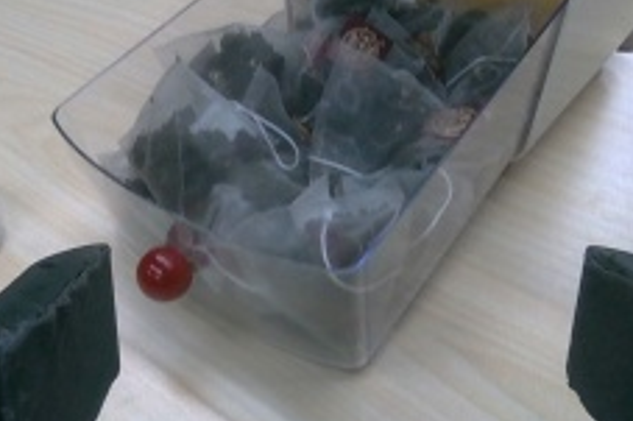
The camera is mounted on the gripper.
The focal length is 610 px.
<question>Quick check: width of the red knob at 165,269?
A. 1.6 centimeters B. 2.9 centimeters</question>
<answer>A</answer>
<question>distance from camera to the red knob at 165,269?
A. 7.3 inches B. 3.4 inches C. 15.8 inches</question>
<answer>A</answer>
